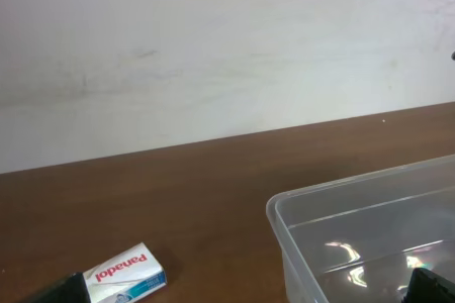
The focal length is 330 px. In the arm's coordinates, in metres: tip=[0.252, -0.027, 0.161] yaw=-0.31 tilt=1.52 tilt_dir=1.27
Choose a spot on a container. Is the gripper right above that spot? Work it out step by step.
Container: pixel (426, 214)
Going straight down, the gripper lands: below the image
Error right in the image ≈ 0.157 m
Error up in the image ≈ 0.187 m
Image right, in the arm's axes = (cos(yaw), sin(yaw)) = (cos(-0.31), sin(-0.31)) = (0.952, -0.305)
Image up, in the arm's axes = (-sin(yaw), cos(yaw)) = (0.305, 0.952)
Move = error right * image right + error up * image up = 0.157 * (0.952, -0.305) + 0.187 * (0.305, 0.952) = (0.206, 0.130) m
Goal = tip + move = (0.252, -0.027) + (0.206, 0.130) = (0.458, 0.103) m
Distance to move = sqrt(0.206^2 + 0.130^2) = 0.244 m
Lined up (within 0.02 m)? 0.244 >= 0.02, so no
